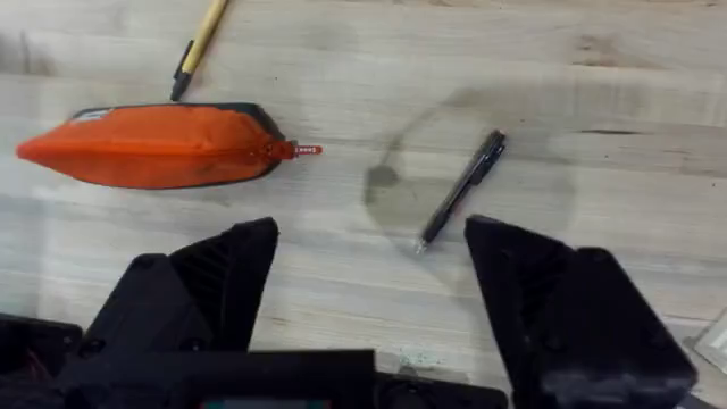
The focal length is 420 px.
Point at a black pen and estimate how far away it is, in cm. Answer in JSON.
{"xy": [489, 153], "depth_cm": 39.3}
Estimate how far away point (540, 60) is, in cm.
38.2
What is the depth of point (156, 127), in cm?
37.0
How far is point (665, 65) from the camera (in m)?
0.369
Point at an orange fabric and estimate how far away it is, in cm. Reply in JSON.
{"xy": [175, 145], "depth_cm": 36.0}
